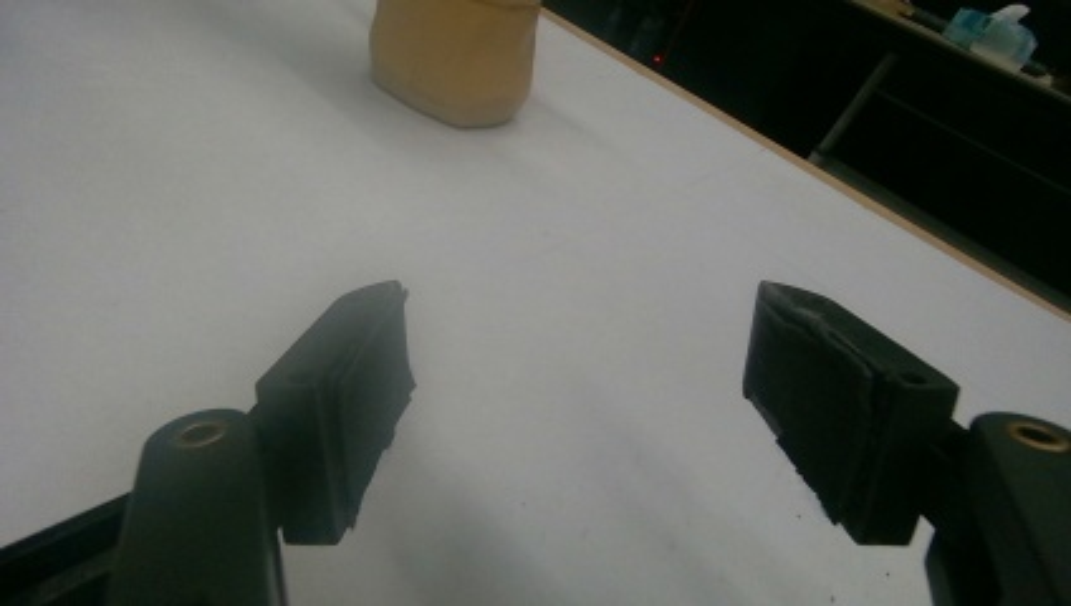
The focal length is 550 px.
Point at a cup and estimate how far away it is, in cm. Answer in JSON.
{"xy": [455, 59], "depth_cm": 25.0}
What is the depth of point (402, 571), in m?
0.115
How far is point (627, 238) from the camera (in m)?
0.247
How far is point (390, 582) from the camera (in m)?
0.113
